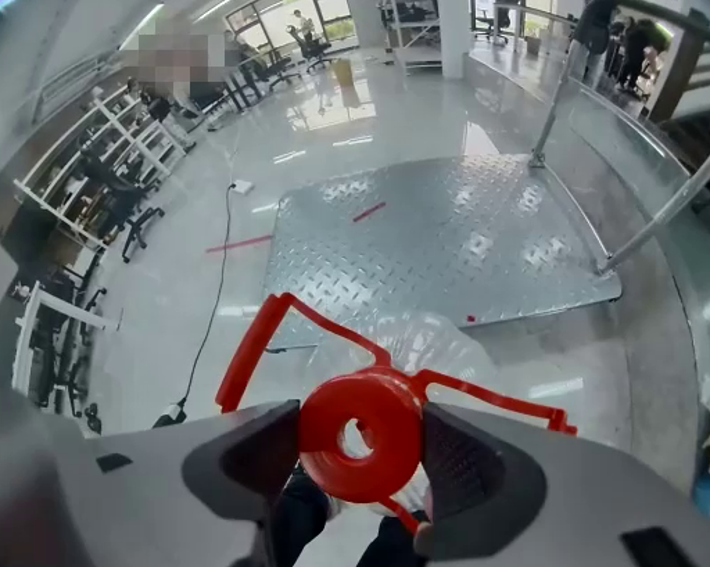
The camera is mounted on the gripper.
Compared to pixel (548,262), how much farther from the lens is pixel (488,139)? (Unit: cm) Leave out the unit.
Answer: 55.0
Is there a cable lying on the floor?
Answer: Yes, a cable runs across the floor on the left.
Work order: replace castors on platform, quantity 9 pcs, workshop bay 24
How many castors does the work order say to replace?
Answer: The work order says to replace 9 castors.
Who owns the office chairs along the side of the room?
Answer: The photo can't tell me who owns the chairs.
Estimate how far from the lens pixel (436,122) is. (Unit: cm) Leave out the unit.
Answer: 117.8
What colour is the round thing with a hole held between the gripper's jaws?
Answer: Bright red.
Taking 30cm as the threshold, is the cart deck near (438,241) beyond it from the camera? Yes or no?
Answer: Yes.
